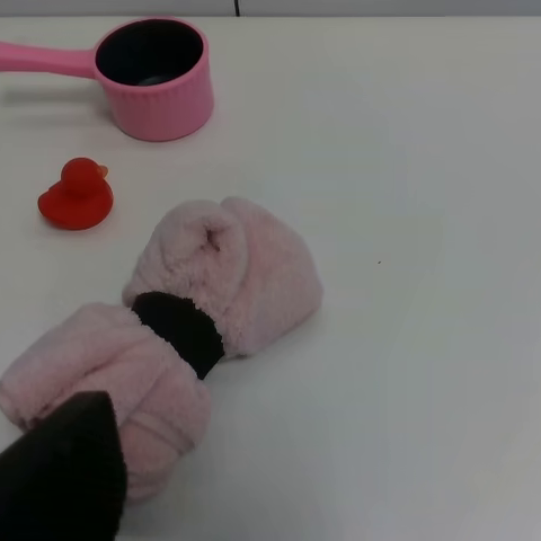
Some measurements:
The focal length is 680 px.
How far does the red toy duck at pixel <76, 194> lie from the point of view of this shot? The red toy duck at pixel <76, 194> sits about 467 mm away.
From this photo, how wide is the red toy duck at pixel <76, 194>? The red toy duck at pixel <76, 194>: about 54 mm.
